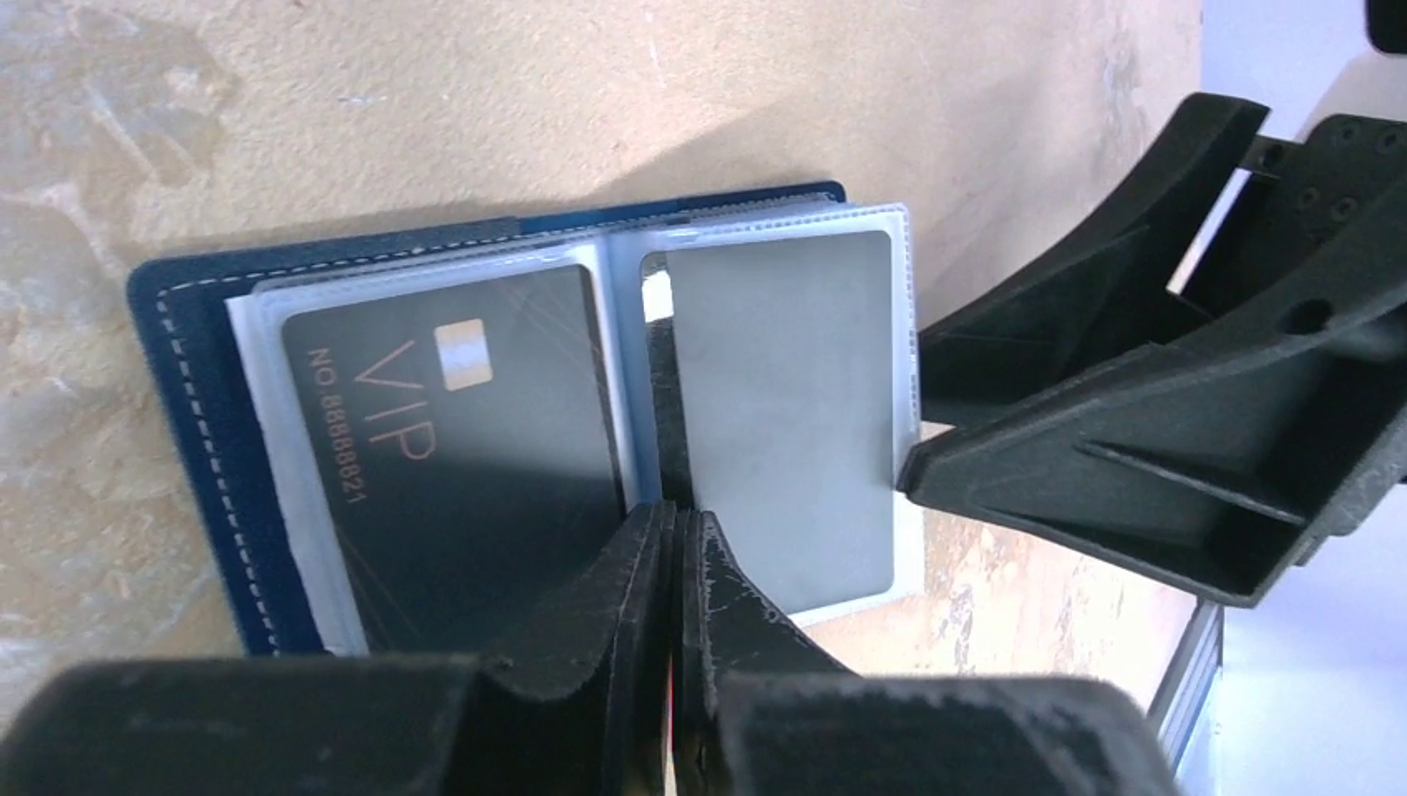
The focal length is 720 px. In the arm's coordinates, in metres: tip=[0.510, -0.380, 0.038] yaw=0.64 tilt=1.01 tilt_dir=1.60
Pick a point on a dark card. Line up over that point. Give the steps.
Dark card: at (452, 382)
Going straight down, the gripper lands at: (625, 504)
Offset right in the image: about -0.044 m
Offset up in the image: about 0.029 m
Image right, in the arm's axes = (cos(yaw), sin(yaw)) = (cos(0.64), sin(0.64)) = (0.802, 0.597)
Image up, in the arm's axes = (-sin(yaw), cos(yaw)) = (-0.597, 0.802)
Move = offset right * image right + offset up * image up = -0.044 * (0.802, 0.597) + 0.029 * (-0.597, 0.802) = (-0.053, -0.003) m
New position = tip + move = (0.510, -0.380) + (-0.053, -0.003) = (0.457, -0.383) m
Distance to move = sqrt((-0.053)^2 + (-0.003)^2) = 0.053 m
Lined up already (within 0.02 m)? 0.053 >= 0.02, so no
